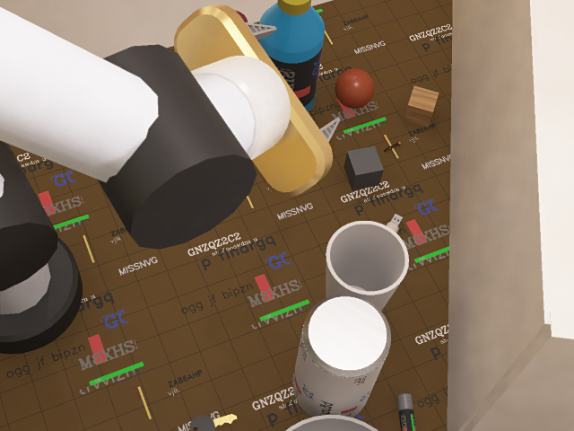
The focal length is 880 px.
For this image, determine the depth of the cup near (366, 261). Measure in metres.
0.767 m, roughly.

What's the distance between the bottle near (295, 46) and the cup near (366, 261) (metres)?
Roughly 0.206 m.

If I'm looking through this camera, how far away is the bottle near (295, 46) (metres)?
It's roughly 0.801 m from the lens.

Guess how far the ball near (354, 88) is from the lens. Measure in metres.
I'd estimate 0.874 m.

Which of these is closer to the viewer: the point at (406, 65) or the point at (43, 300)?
The point at (43, 300), it seems.

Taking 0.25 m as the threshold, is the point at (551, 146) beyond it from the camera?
yes

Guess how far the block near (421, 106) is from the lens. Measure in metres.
Its depth is about 0.880 m.

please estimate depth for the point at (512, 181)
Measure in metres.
Maybe 0.625 m.

